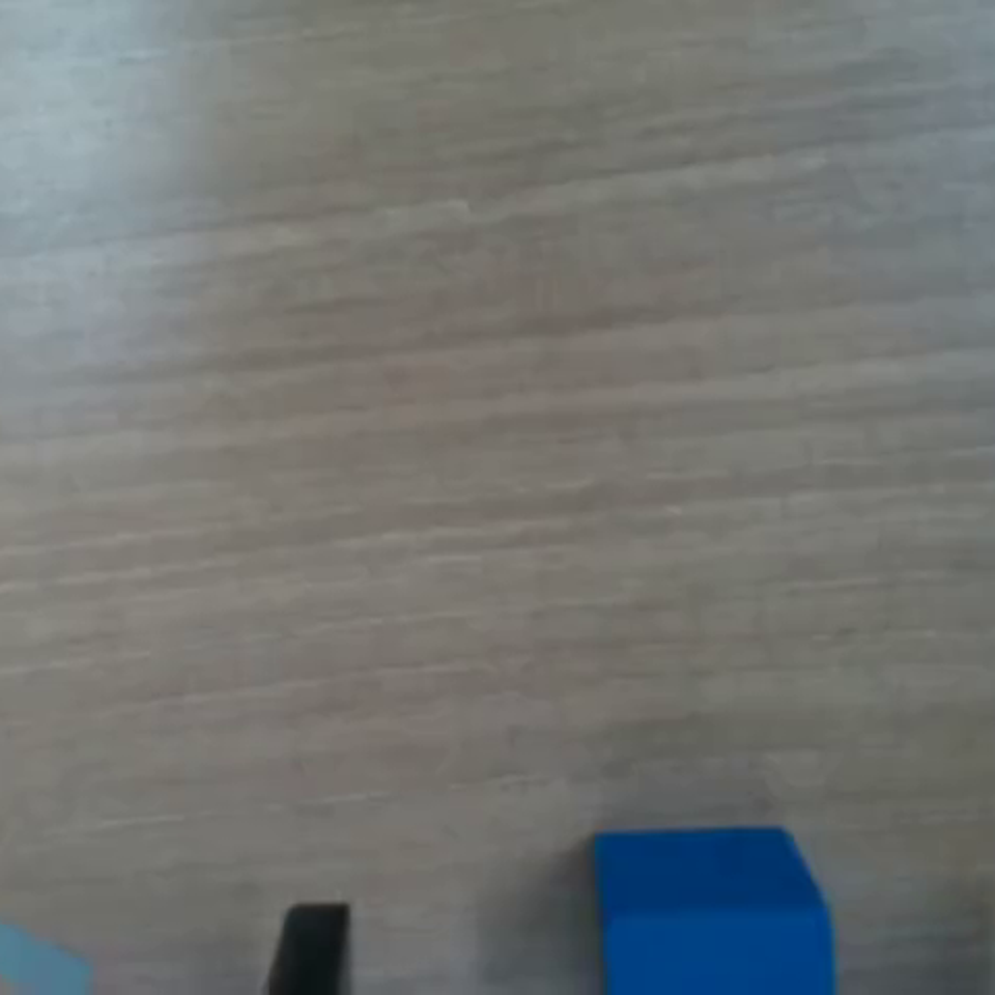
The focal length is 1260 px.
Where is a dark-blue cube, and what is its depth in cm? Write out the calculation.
Location: (709, 911)
Endpoints: (602, 911), (826, 911)
Apparent span = 826 - 602 = 224 px
True span ~ 2.5 cm
Depth = focal length * true span / apparent span = 1260 * 2.5 / 224 = 14.1 cm
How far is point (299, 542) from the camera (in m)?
0.168
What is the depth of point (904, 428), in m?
0.161
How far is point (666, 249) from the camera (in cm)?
16.1
